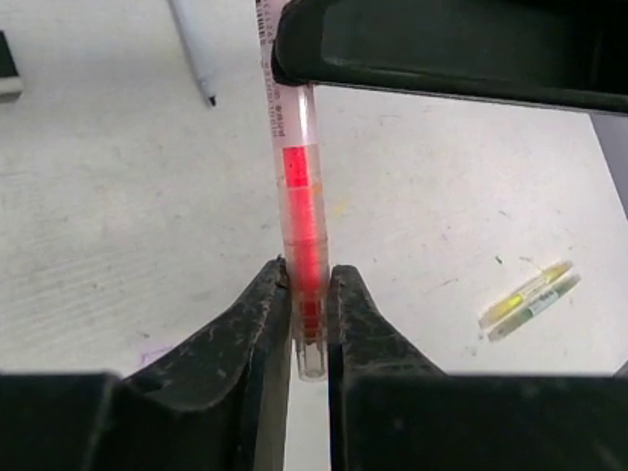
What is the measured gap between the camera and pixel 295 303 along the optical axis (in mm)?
134

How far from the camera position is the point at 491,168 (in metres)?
0.518

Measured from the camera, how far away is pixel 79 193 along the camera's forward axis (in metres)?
0.291

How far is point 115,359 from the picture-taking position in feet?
0.934

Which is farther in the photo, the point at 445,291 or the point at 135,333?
the point at 445,291

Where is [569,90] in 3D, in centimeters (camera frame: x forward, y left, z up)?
(11.9, -5.3, 3.0)

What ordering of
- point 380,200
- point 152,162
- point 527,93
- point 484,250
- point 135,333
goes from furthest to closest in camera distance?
point 484,250, point 380,200, point 152,162, point 135,333, point 527,93

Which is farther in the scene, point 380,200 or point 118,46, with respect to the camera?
point 380,200

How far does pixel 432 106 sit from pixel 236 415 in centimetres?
44.5

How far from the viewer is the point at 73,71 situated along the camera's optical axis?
301 mm

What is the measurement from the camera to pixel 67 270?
28.0cm

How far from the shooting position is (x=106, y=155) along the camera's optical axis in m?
0.303

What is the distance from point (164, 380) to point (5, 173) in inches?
9.15

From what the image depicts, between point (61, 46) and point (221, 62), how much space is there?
94 mm

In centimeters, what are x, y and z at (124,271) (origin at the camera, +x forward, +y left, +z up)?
(29.7, 9.3, -1.8)

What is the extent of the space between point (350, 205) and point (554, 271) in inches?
9.81

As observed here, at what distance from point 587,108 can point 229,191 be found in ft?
0.813

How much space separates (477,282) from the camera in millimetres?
470

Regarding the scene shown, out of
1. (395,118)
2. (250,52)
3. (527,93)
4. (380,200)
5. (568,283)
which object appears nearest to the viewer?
(527,93)

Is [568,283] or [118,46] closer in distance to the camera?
[118,46]

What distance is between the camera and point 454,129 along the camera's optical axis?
0.496m

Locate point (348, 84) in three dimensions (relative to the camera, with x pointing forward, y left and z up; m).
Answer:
(0.118, -0.007, 0.030)

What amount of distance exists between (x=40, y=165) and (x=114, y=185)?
0.036 m
